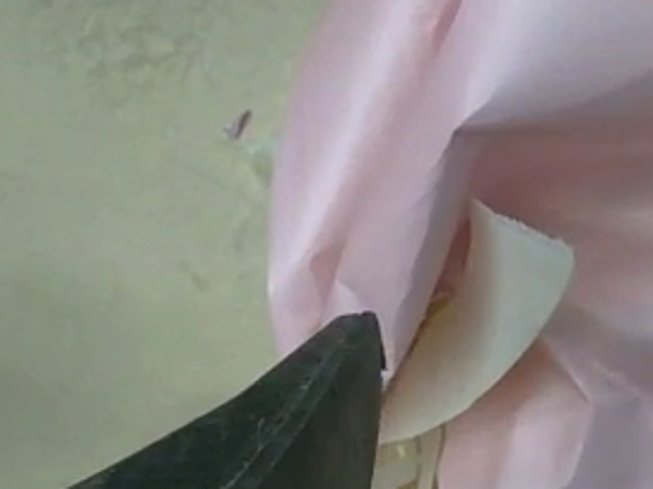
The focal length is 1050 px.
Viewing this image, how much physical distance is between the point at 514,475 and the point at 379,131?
0.225ft

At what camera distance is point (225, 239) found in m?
0.33

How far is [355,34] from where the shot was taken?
0.682ft

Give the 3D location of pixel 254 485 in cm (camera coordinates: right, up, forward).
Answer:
(-0.5, -1.9, 8.8)

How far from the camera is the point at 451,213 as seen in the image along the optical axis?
166 mm

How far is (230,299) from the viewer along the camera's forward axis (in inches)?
13.10

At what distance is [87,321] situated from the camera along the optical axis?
362 mm

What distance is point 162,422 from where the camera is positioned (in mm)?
347

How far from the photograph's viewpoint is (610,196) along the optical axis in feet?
0.56

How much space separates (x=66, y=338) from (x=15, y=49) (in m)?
0.10

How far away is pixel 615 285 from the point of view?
17.8cm

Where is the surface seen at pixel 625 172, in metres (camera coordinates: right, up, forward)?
(0.049, 0.012, 0.166)

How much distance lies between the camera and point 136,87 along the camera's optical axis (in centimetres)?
34.9

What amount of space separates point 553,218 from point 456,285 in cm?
2.0

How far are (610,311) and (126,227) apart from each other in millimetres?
207

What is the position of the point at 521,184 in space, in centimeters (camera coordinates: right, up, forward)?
(3.2, 1.0, 17.0)

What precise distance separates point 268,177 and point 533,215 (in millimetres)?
157
